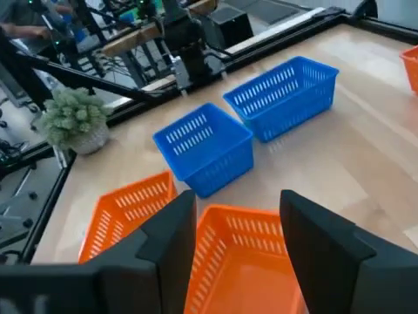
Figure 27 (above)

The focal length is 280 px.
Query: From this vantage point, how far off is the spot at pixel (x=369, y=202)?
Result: Approximately 10.6 inches.
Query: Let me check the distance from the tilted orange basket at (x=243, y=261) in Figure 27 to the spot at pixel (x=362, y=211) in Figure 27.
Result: Approximately 4.9 inches.
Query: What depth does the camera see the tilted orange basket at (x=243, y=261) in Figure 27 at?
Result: Approximately 10.8 inches.
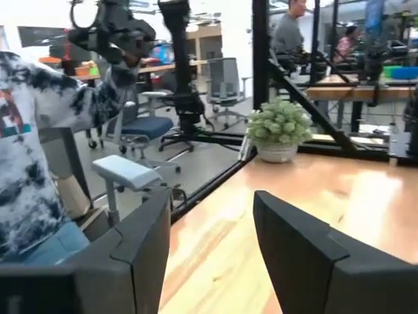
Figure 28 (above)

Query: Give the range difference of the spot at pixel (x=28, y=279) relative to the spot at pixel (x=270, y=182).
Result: Approximately -19.9 inches.
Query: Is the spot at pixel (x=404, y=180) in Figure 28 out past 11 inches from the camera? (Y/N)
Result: Y.
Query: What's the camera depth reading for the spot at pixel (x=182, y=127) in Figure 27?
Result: Approximately 17.6 inches.
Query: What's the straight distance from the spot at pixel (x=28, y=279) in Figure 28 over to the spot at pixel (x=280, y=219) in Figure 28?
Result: Approximately 2.7 inches.
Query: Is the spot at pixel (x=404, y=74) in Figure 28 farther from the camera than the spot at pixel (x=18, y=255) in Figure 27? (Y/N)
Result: Y.
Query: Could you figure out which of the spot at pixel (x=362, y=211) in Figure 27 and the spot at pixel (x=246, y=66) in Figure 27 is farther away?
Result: The spot at pixel (x=246, y=66) in Figure 27.
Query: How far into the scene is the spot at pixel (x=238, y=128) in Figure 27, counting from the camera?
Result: Approximately 15.0 inches.
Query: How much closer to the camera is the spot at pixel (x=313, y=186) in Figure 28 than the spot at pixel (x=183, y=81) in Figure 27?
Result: 4.9 inches.
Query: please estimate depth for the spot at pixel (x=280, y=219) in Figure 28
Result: Approximately 3.3 inches.
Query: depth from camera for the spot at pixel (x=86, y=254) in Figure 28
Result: Approximately 2.3 inches.
